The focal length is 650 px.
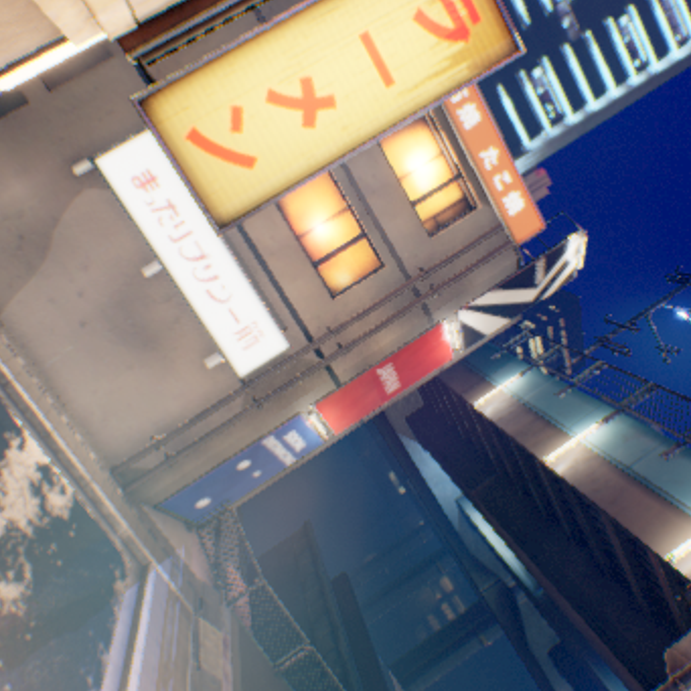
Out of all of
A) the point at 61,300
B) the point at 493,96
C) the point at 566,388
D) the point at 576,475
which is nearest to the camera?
the point at 61,300

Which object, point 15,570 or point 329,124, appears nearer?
point 329,124

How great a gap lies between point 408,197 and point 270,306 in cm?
454

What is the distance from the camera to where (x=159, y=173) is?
14925mm

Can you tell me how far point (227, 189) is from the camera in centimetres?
574

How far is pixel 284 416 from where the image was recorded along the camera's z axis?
17.4 meters

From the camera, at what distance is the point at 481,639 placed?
55697 mm

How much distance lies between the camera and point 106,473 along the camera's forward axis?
624 inches

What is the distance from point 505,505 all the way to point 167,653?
13096mm

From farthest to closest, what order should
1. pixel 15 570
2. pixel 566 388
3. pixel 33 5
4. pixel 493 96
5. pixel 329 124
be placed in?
1. pixel 493 96
2. pixel 566 388
3. pixel 15 570
4. pixel 329 124
5. pixel 33 5

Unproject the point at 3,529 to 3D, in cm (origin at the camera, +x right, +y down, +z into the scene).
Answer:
(-559, 296, 1116)

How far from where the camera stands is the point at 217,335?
16.0 metres

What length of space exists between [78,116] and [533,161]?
3795cm

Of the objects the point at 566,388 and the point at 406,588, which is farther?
the point at 406,588

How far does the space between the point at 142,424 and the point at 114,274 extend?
376 cm

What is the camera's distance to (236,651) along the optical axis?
54.3 feet

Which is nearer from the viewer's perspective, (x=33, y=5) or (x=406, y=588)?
(x=33, y=5)

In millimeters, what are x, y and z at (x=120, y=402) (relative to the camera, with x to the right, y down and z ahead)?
(-5438, 1302, 16181)

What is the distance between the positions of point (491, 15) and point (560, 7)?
4548 centimetres

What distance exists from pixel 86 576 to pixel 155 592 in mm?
2228

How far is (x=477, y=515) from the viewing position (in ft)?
106

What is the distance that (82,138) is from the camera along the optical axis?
578 inches

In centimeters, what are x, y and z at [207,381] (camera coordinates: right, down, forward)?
(-341, 84, 1648)
